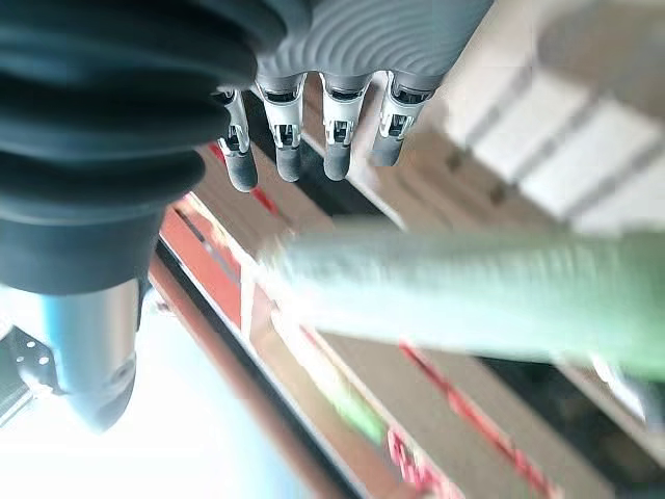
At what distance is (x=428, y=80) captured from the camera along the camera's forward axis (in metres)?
0.10

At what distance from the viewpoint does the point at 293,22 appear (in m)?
0.07

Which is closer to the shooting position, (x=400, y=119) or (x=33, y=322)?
(x=33, y=322)

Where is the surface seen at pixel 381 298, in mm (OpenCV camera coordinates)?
(27, 14, 135)

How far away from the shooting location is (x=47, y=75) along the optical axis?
0.148ft

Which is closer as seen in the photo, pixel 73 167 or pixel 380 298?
pixel 73 167

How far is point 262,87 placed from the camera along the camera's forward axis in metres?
0.13

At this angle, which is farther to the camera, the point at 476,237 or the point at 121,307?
the point at 476,237

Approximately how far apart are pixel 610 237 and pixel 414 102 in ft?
0.28

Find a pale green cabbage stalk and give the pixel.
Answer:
(467, 297)

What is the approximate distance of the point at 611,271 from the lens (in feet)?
0.36

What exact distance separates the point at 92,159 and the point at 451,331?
0.414 ft

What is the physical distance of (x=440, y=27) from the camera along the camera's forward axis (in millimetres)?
74

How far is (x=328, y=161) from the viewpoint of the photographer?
17.4 centimetres

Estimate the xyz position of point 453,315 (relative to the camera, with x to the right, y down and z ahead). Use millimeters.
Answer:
(53, 19, 127)

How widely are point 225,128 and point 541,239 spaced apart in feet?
0.38

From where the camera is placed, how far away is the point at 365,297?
0.14 m

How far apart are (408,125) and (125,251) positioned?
122mm
